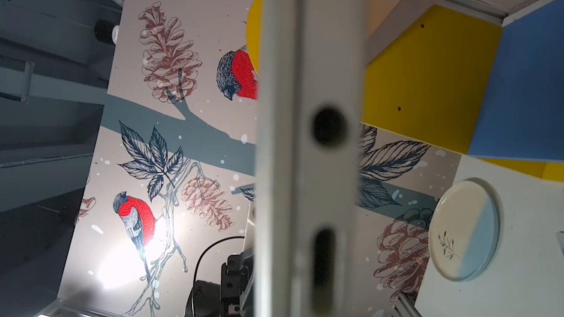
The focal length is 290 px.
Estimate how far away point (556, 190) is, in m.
0.46
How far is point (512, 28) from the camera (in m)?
0.44
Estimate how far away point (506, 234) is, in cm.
53.0
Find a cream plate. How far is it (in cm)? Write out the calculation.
Position in the image: (463, 232)
Endpoints: (463, 181), (463, 280)
Span in pixels = 280 - 181 = 99 px
Actual span ≈ 20.4 cm
Depth = focal length * actual span / span in pixels = 290 * 20.4 / 99 = 59.8 cm
